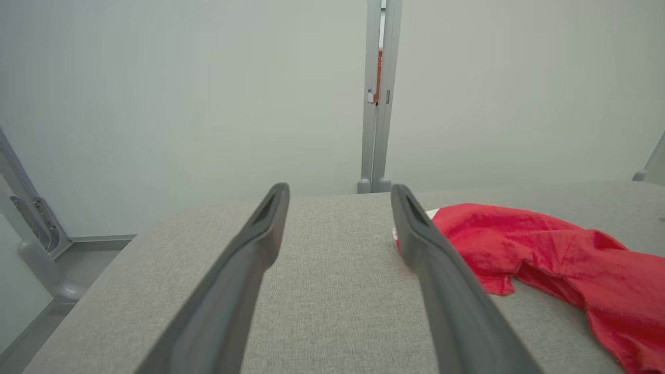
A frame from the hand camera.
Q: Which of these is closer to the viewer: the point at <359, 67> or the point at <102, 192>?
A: point at <359, 67>
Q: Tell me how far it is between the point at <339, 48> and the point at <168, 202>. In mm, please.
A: 672
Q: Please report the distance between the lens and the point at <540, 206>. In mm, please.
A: 425
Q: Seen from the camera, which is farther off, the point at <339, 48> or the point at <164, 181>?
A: point at <164, 181>
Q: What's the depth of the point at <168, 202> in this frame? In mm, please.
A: 778
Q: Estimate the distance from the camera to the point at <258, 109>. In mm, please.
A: 666
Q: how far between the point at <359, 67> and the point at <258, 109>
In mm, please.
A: 281
